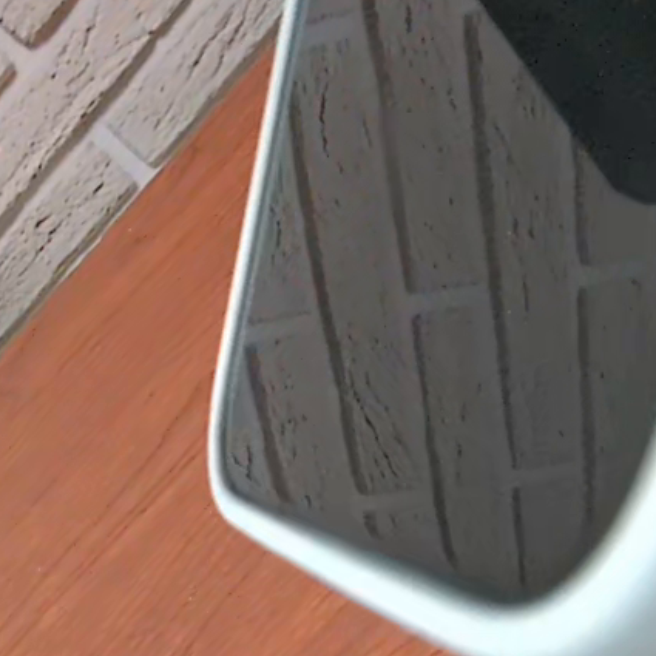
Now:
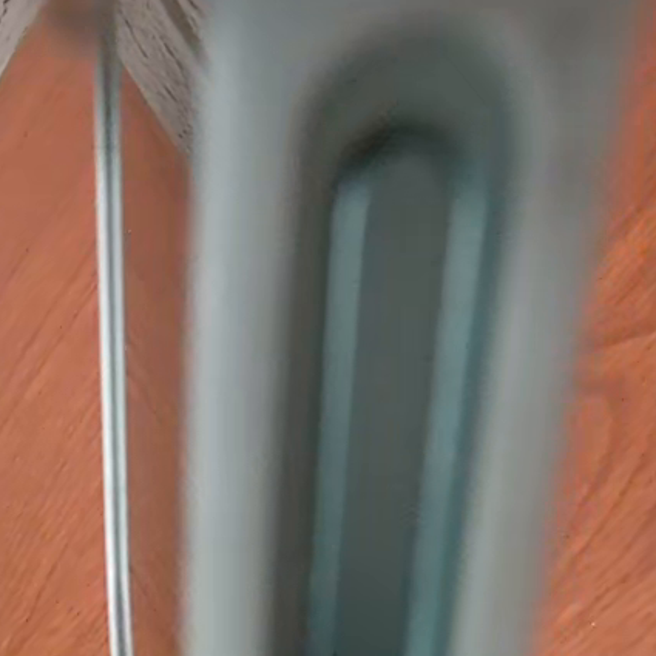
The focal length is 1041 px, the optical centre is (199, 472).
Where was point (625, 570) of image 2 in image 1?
out of view
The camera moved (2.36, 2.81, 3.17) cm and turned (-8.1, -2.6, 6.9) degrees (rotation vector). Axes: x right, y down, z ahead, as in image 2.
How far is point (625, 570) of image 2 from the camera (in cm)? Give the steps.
Same point in image 1: out of view, so can't triangulate
Depth by eye: about 18.4 cm
